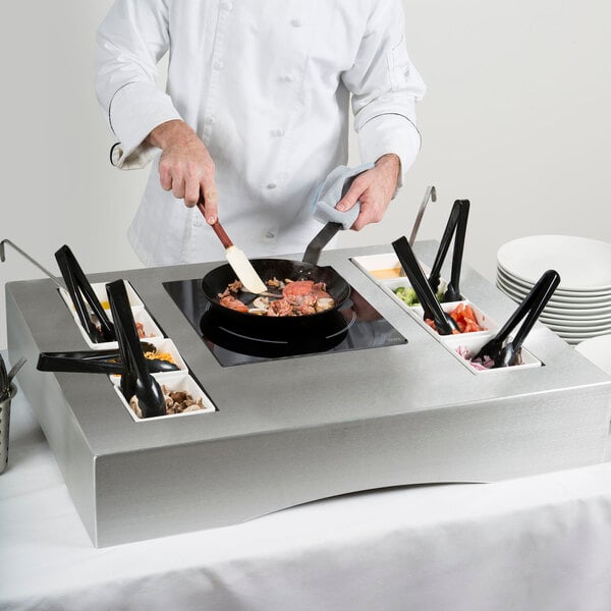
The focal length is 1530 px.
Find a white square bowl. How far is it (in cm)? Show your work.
Pixel: (113, 345)
Edge pixels: (78, 329), (158, 327)
Size in pixels = sqrt((158 - 78)**2 + (329 - 327)**2) = 80 px
Real size ~ 13.2 cm
Distance from the camera = focal length * real size / size in pixels = 1530 * 13.2 / 80 = 252.4 cm
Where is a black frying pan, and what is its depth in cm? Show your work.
Pixel: (281, 273)
Edge pixels: (211, 312), (343, 279)
Size in pixels = sqrt((343 - 211)**2 + (312 - 279)**2) = 136 px
Real size ~ 23.1 cm
Distance from the camera = focal length * real size / size in pixels = 1530 * 23.1 / 136 = 259.9 cm
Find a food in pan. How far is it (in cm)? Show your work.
Pixel: (280, 298)
Edge pixels: (219, 299), (332, 297)
Size in pixels = sqrt((332 - 219)**2 + (299 - 297)**2) = 113 px
Real size ~ 19.2 cm
Distance from the camera = focal length * real size / size in pixels = 1530 * 19.2 / 113 = 260.0 cm
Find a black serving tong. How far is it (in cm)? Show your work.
Pixel: (96, 363)
Edge pixels: (38, 360), (177, 367)
Size in pixels = sqrt((177 - 38)**2 + (367 - 360)**2) = 139 px
Real size ~ 21.0 cm
Distance from the camera = focal length * real size / size in pixels = 1530 * 21.0 / 139 = 231.2 cm
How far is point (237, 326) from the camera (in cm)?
251.6
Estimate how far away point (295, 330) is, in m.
2.50
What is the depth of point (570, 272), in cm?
301.1
